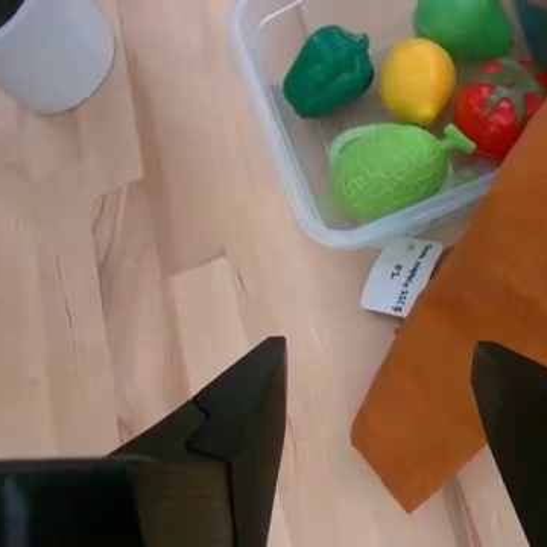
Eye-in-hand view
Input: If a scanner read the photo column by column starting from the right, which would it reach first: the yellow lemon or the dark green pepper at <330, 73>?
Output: the yellow lemon
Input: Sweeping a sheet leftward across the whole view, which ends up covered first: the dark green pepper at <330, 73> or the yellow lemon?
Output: the yellow lemon
